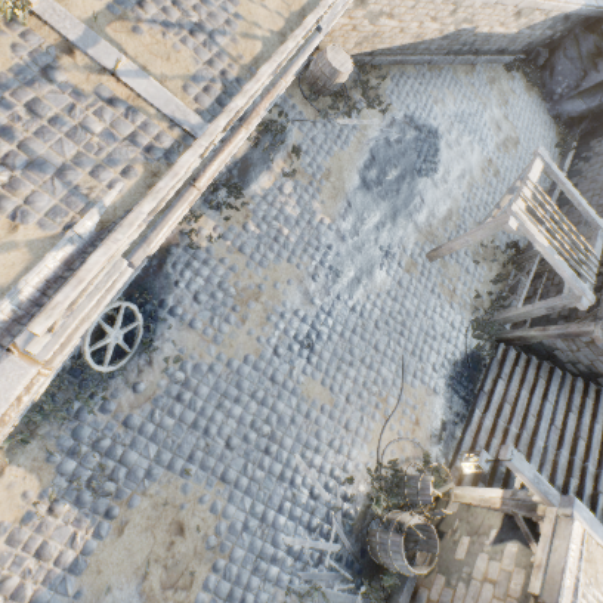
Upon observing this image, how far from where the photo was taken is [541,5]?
48.7 feet

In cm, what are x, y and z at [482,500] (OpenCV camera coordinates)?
(379, 404, 1014)

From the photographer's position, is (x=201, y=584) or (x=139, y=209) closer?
(x=139, y=209)

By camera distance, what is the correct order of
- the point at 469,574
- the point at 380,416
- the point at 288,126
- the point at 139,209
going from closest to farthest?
the point at 139,209 → the point at 469,574 → the point at 380,416 → the point at 288,126

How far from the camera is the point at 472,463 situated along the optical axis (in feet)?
29.8

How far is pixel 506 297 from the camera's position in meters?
14.2

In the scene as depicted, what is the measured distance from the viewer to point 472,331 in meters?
13.3

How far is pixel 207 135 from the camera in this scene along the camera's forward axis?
547 cm

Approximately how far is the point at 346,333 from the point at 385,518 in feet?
12.5

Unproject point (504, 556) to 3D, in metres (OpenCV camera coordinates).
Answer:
(3.80, 4.65, 9.17)

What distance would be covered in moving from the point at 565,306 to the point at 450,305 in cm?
293

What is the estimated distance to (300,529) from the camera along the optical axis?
9.58m

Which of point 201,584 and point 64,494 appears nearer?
point 64,494

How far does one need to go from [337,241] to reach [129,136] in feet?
21.0

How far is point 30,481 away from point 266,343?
4450 mm

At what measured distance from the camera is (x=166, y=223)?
20.5 ft

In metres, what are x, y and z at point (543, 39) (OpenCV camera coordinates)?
(10.31, -11.19, 18.18)

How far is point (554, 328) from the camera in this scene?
1215 cm

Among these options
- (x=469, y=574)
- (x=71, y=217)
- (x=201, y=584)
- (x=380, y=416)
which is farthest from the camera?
(x=380, y=416)

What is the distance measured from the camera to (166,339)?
9.22 metres

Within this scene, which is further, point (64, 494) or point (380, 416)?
point (380, 416)

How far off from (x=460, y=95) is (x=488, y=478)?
1284 cm

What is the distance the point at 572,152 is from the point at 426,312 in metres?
12.1
